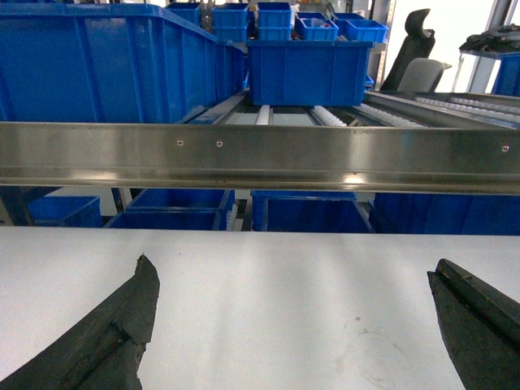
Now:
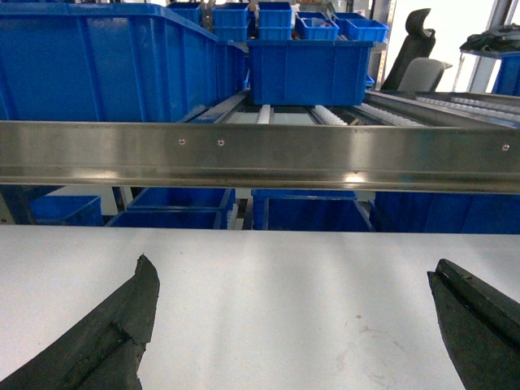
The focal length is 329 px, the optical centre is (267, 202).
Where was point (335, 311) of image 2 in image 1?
[334, 313]
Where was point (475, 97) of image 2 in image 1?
[475, 98]
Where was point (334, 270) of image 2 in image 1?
[333, 272]
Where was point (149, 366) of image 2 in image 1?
[149, 367]
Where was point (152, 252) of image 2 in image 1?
[152, 252]
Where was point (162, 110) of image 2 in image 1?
[161, 111]
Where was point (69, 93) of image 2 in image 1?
[67, 93]
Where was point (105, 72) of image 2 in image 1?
[103, 73]
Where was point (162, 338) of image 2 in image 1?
[161, 338]
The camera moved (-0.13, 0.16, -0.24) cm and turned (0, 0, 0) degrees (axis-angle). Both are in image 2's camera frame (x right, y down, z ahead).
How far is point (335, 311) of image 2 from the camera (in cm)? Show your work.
Same point in image 1: (334, 313)
Lens distortion: small
With the camera's turn undone = (334, 313) rotated by (0, 0, 0) degrees = (334, 313)
Disparity in y = 313 - 311 = 2 px, too small to triangulate
Estimated depth ≈ 41.9 cm
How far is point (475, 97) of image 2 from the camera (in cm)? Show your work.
Same point in image 1: (475, 98)
Lens distortion: small
With the camera's turn undone = (475, 98) rotated by (0, 0, 0) degrees = (475, 98)
Disparity in y = 98 - 97 = 1 px, too small to triangulate
Estimated depth ≈ 129.5 cm
